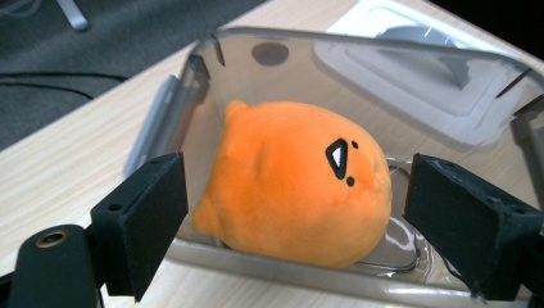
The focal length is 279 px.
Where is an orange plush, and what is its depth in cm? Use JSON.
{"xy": [298, 183], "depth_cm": 16.7}
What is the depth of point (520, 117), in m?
0.187
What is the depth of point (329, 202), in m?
0.165
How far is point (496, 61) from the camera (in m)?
0.186
